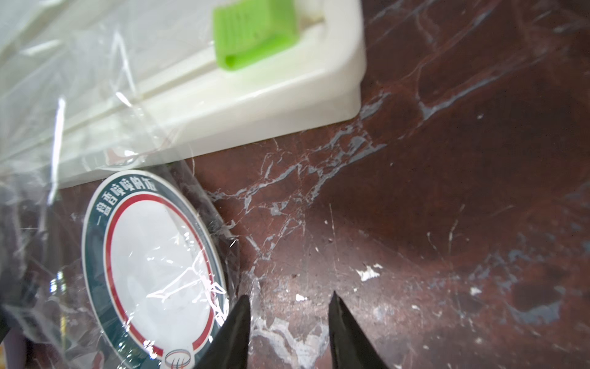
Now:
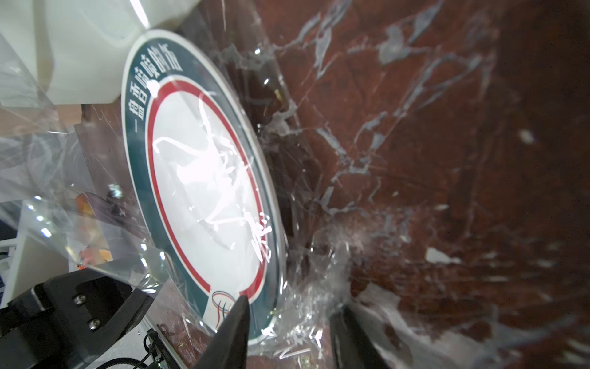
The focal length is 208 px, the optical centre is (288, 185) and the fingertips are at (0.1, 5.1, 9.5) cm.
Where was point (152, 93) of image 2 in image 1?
[123, 199]
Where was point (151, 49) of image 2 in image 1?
[133, 178]
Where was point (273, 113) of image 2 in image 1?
[222, 225]
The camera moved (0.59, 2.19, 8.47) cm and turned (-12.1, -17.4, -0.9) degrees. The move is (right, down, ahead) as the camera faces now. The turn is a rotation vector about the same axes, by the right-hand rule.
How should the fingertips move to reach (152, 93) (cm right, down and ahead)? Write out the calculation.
In image 1: (123, 199)
Lens distortion: small, but non-square pixels can throw off triangulation
Estimated depth ≈ 13.4 cm
Right of the camera ≈ -8.8 cm
Down from the camera ≈ -5.5 cm
Offset = (right, down, depth) - fingertips = (-8.8, -5.5, 13.4) - (0.1, 5.1, 9.5) = (-8.9, -10.6, 3.9) cm
Is that point where the fingertips would close? no
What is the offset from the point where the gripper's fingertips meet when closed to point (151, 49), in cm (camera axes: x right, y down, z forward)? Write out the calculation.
In image 1: (133, 178)
Lens distortion: small, but non-square pixels can throw off triangulation
Estimated depth ≈ 11.2 cm
Right of the camera ≈ -7.4 cm
Down from the camera ≈ -6.9 cm
Offset = (right, down, depth) - fingertips = (-7.4, -6.9, 11.2) - (0.1, 5.1, 9.5) = (-7.5, -12.0, 1.7) cm
Is that point where the fingertips would close? no
